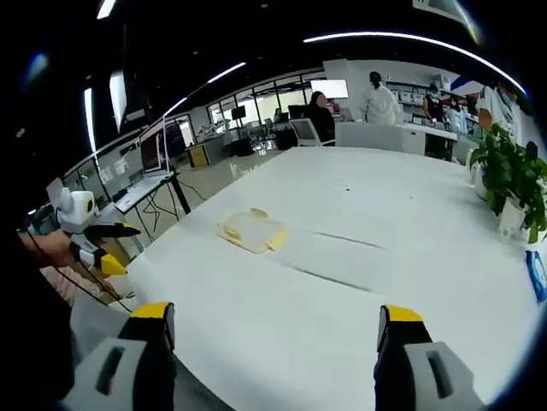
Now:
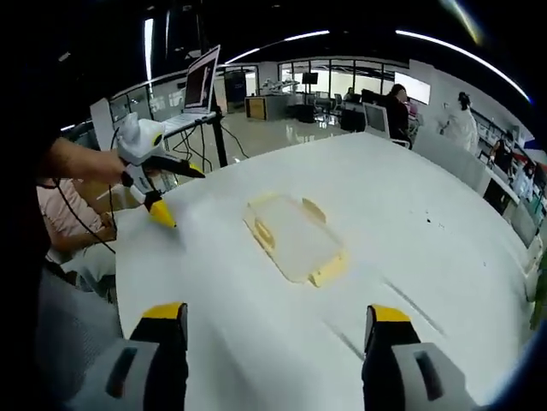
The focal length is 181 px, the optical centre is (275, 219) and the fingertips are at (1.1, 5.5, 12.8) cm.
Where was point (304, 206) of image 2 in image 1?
[253, 213]
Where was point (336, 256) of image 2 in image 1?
[279, 230]
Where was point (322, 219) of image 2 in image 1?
[266, 216]
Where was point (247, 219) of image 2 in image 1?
[219, 232]
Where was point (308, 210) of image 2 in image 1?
[256, 214]
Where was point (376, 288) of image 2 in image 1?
[311, 238]
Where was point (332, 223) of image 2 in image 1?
[272, 216]
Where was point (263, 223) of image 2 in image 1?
[231, 228]
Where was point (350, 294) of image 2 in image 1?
[296, 246]
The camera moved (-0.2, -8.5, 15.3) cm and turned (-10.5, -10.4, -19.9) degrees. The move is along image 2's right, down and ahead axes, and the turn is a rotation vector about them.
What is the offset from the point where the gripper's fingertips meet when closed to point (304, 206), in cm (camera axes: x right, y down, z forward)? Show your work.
Match in image 1: (253, 213)
Lens distortion: small
Corrected for the turn = (253, 213) rotated by (10.5, 10.4, 19.9) degrees = (295, 178)
Disparity in y = 178 - 206 = -28 px
Pixels from centre = 178 - 219 = -41 px
Depth = (focal length × move down - pixels from centre × move ahead) / disparity = (181 × (-8.5) - (-41) × 15.3) / (-28) = (-1538.5 - (-627.3)) / (-28) = -911.2 / (-28) = 32.5 cm
Right of the camera ≈ 5.4 cm
Down from the camera ≈ -2.2 cm
Offset = (right, down, depth) - fingertips = (5.4, -2.2, 32.5) - (1.1, 5.5, 12.8) = (4.3, -7.7, 19.7) cm
Between the fingers? no
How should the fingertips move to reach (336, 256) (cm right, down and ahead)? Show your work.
Match in image 1: (279, 230)
Lens distortion: small
Corrected for the turn = (279, 230) rotated by (10.5, 10.4, 19.9) degrees = (314, 204)
Disparity in y = 204 - 256 = -52 px
Pixels from centre = 204 - 219 = -15 px
Depth = (focal length × move down - pixels from centre × move ahead) / disparity = (181 × (-8.5) - (-15) × 15.3) / (-52) = (-1538.5 - (-229.5)) / (-52) = -1309 / (-52) = 25.2 cm
Right of the camera ≈ 9.1 cm
Down from the camera ≈ 5.5 cm
Offset = (right, down, depth) - fingertips = (9.1, 5.5, 25.2) - (1.1, 5.5, 12.8) = (8.0, 0.0, 12.4) cm
Between the fingers? no
